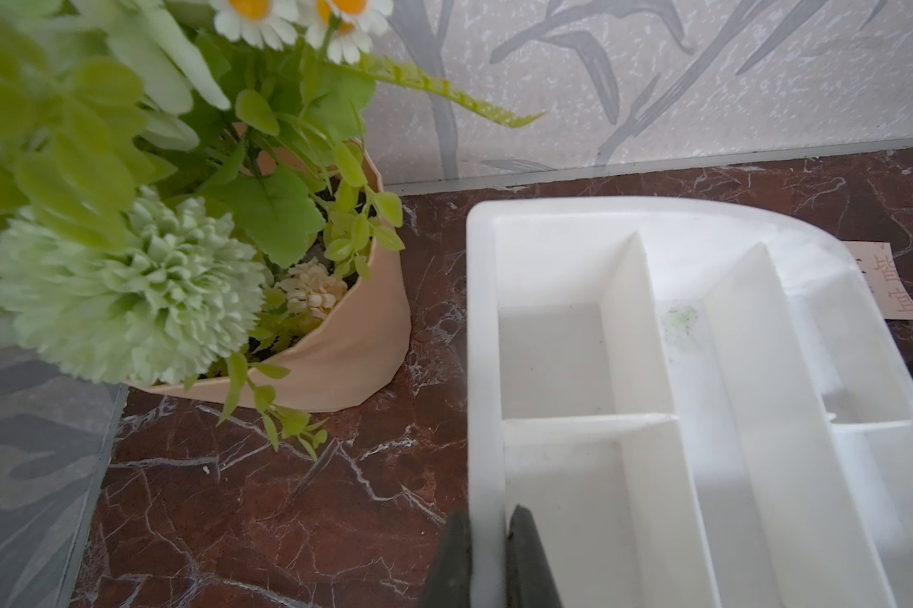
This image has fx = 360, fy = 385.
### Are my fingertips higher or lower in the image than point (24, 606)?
Higher.

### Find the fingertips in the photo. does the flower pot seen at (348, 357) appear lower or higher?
Higher.

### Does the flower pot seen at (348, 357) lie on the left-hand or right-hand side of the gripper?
Left.

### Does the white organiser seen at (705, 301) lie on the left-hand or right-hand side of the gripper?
Right.

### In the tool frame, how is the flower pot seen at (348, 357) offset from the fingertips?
Left: 9.7 cm, down: 4.2 cm, forward: 14.7 cm.

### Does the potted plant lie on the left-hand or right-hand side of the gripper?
Left.

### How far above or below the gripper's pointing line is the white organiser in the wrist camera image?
Up: 1.5 cm.

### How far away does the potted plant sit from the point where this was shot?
11.2 cm.

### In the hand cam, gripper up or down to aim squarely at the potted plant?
Up.

